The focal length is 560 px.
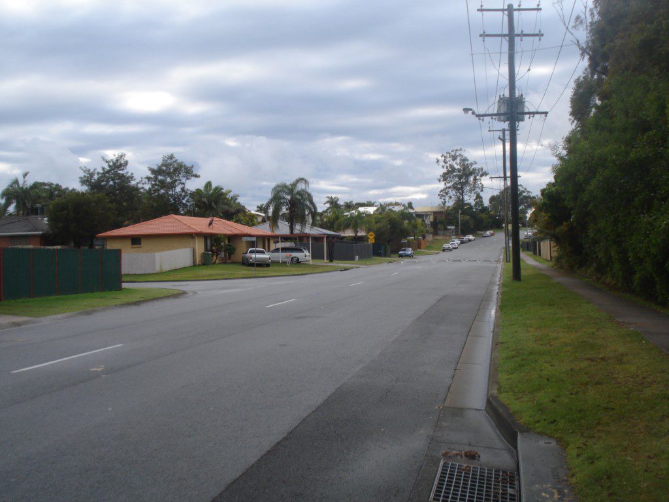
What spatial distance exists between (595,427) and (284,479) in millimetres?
3019

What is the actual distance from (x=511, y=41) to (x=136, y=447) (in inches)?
923

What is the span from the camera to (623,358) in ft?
26.4

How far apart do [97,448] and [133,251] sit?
4297 centimetres

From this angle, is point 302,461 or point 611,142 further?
point 611,142

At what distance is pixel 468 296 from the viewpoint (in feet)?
67.3

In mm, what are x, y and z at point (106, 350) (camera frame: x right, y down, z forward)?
(-4257, 1857, 10430)

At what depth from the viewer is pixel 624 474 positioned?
14.2 feet

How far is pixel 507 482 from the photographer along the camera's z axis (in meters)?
4.81

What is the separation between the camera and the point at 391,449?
5438 mm

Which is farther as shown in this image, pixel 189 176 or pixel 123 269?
pixel 189 176

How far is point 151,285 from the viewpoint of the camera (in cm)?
3058

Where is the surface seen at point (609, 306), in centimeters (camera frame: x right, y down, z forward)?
(708, 144, 1438)

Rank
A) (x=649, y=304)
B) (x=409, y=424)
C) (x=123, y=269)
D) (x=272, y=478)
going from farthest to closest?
(x=123, y=269), (x=649, y=304), (x=409, y=424), (x=272, y=478)

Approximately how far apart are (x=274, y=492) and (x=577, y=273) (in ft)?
90.3

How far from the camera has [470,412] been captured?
674 cm

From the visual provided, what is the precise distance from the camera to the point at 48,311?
1706 centimetres

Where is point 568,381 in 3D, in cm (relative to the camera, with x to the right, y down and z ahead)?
(293, 163, 699)

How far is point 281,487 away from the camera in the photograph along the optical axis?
4578 mm

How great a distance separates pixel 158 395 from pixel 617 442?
5.27 metres

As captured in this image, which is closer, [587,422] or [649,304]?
[587,422]

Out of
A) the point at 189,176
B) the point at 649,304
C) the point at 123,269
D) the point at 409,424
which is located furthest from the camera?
the point at 189,176

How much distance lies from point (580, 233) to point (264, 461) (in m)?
23.8
